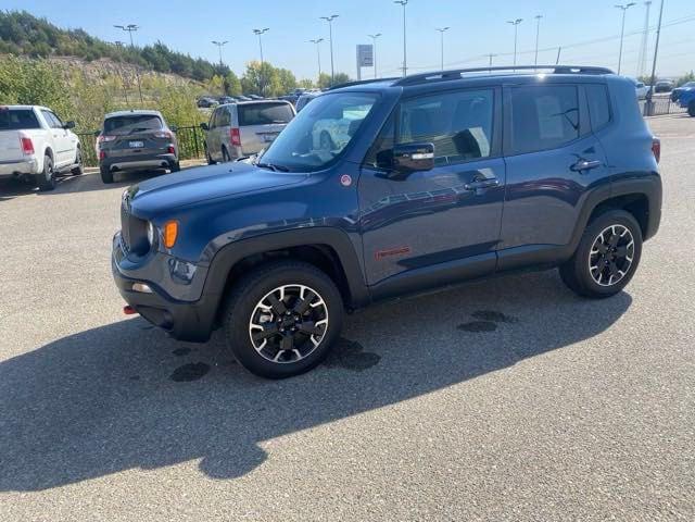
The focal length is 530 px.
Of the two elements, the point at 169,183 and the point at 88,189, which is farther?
the point at 88,189

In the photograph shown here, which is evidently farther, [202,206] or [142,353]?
[142,353]

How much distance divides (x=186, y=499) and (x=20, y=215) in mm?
8510

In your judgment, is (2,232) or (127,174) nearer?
(2,232)

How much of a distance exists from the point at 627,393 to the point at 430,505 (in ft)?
5.07

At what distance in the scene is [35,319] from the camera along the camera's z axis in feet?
14.9

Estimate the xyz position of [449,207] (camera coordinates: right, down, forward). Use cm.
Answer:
(70, -37, 369)

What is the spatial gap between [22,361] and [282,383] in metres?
1.96

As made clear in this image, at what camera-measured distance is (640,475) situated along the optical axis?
8.02ft

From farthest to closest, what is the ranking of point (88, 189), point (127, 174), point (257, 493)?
point (127, 174) > point (88, 189) > point (257, 493)

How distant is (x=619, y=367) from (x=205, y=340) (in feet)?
8.69

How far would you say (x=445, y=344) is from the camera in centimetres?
384

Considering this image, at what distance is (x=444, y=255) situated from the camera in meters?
3.79

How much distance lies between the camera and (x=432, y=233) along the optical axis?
368 centimetres

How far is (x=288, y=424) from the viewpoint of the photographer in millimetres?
2959

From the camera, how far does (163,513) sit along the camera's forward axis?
2332 mm

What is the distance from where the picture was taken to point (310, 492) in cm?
243

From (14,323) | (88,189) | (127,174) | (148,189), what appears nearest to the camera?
(148,189)

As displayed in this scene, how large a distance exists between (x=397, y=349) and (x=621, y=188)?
2290mm

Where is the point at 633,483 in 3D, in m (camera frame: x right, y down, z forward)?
(1.29, 1.00, 2.39)

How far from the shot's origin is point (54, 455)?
276 cm

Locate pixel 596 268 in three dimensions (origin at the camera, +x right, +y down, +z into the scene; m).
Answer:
(2.07, 0.06, 4.42)

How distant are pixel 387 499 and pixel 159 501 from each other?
3.38 ft
